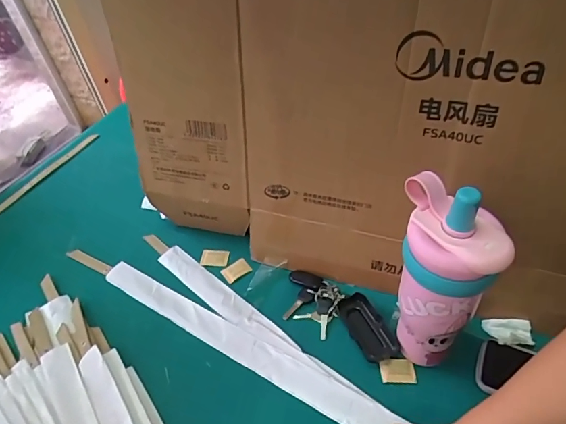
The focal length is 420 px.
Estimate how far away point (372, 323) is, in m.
0.61
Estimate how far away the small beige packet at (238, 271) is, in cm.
73.1
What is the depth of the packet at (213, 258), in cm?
75.9
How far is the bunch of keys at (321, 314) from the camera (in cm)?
66.0
